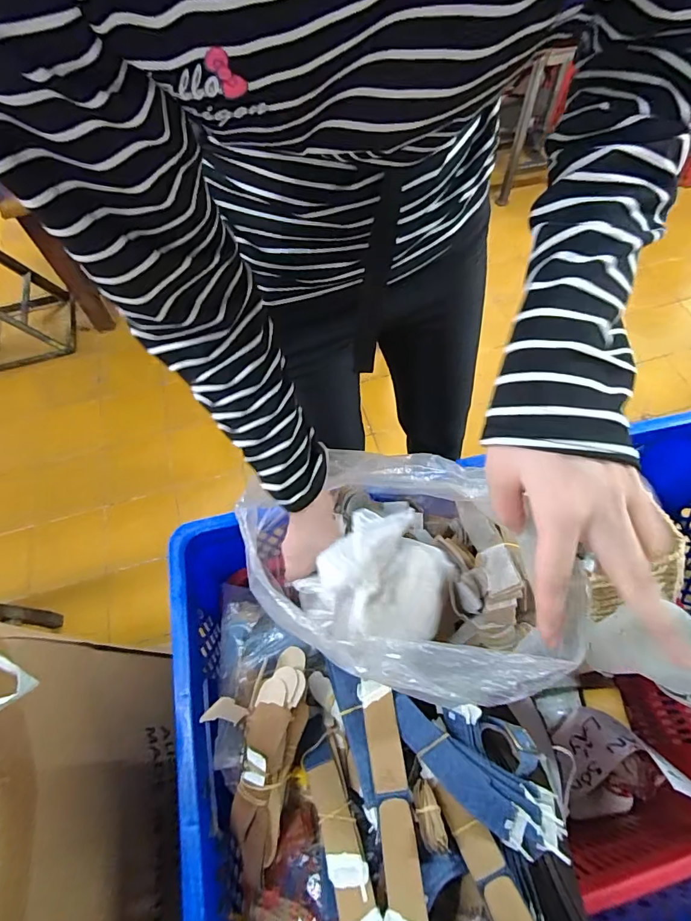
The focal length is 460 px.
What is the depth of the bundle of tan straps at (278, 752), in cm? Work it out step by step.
Edges: (299, 647), (244, 883)
Actual span ≈ 23.6 cm
Span in the image = √((299 − 244)² + (883 − 647)²) = 242 px
Distance = focal length × actual span / span in the image = 460 × 23.6 / 242 = 44.9 cm
